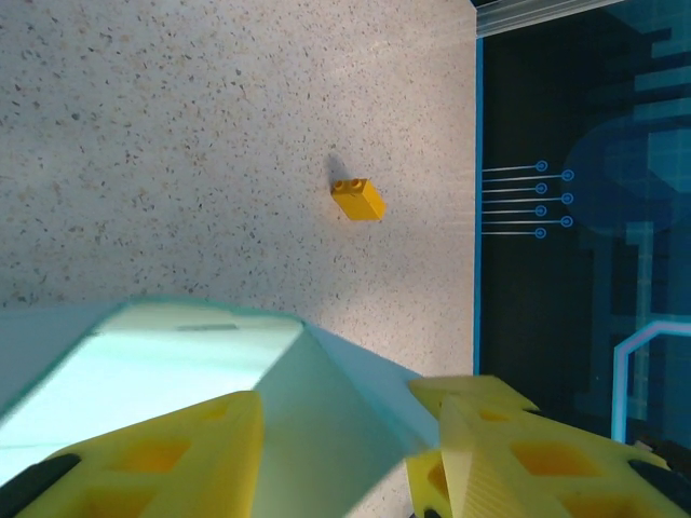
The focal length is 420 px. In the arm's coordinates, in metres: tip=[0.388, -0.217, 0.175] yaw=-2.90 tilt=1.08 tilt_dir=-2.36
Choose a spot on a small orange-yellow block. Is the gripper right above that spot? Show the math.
Small orange-yellow block: at (357, 200)
Going straight down, the gripper lands at: (351, 412)
Error right in the image ≈ 0.221 m
Error up in the image ≈ 0.083 m
Image right, in the arm's axes = (cos(yaw), sin(yaw)) = (cos(-2.90), sin(-2.90)) = (-0.971, -0.239)
Image up, in the arm's axes = (-sin(yaw), cos(yaw)) = (0.239, -0.971)
Move = error right × image right + error up × image up = 0.221 × (-0.971, -0.239) + 0.083 × (0.239, -0.971) = (-0.195, -0.133) m
Target = tip + move = (0.388, -0.217) + (-0.195, -0.133) = (0.193, -0.350) m
Length of the move = √((-0.195)² + (-0.133)²) = 0.236 m
Lined up (within 0.02 m)? 0.236 ≥ 0.02, so no
